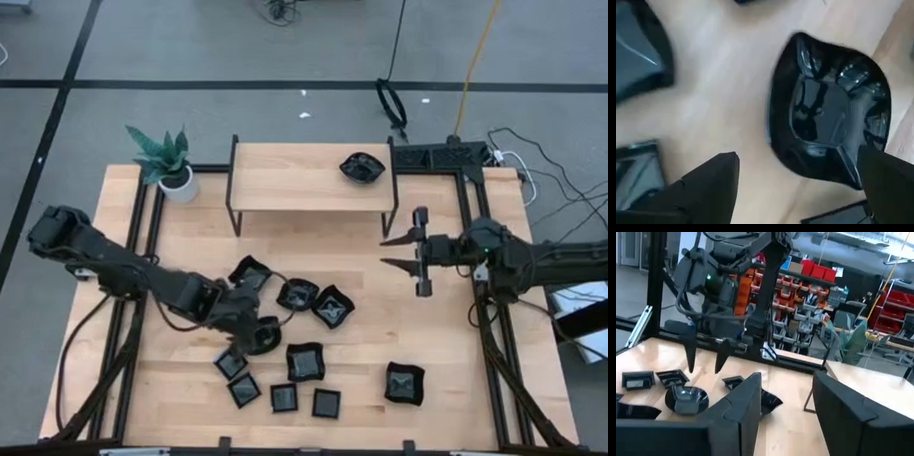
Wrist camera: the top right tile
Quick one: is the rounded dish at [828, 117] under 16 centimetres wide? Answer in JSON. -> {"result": true}
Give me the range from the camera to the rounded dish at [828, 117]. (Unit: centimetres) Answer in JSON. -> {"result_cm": 15.4}
